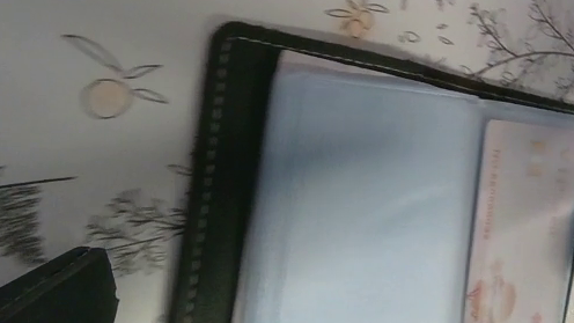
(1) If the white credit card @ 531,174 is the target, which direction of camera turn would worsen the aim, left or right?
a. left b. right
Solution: a. left
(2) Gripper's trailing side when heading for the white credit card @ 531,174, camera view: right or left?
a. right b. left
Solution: b. left
